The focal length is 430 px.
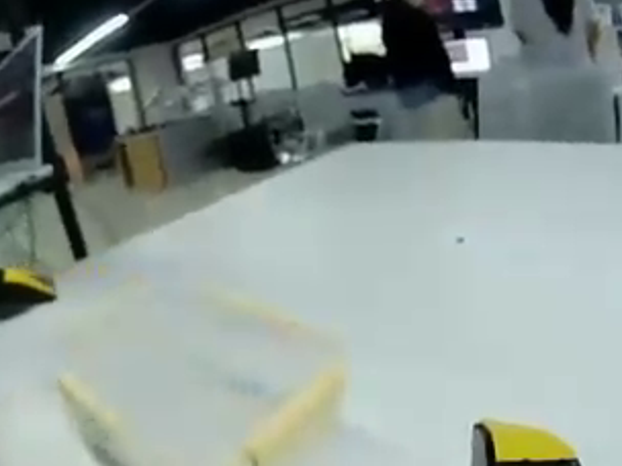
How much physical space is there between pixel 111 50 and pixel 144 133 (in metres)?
1.397

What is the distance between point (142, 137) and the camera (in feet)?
14.323

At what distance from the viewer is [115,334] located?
38.4 cm

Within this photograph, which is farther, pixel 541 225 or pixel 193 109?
pixel 193 109

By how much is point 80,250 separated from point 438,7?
2956mm

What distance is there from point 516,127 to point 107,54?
4711mm

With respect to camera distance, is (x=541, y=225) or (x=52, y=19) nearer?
(x=541, y=225)

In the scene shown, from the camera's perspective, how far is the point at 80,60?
4494mm

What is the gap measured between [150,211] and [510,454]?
3873mm

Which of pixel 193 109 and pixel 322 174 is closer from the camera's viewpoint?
pixel 322 174

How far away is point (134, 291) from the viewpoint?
1.566 feet

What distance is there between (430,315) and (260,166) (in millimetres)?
4454

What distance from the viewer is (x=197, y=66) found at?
4906 mm

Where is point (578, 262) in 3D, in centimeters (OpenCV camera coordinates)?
(27.3, 3.0, 37.9)

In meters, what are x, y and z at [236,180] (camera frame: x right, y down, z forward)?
(-0.738, -0.521, 4.261)

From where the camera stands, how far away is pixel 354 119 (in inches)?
138.57

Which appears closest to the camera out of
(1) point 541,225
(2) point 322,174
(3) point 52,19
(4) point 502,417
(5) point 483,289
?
(4) point 502,417

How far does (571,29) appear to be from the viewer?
1736 millimetres

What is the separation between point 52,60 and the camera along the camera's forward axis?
4311mm

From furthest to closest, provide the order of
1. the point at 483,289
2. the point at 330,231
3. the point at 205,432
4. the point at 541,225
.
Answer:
the point at 330,231 → the point at 541,225 → the point at 483,289 → the point at 205,432

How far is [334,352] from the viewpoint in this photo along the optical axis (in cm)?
32.2

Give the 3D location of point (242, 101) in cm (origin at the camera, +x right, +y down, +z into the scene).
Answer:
(-76.0, -153.0, 482.3)

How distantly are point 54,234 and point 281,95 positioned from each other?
4.169 m
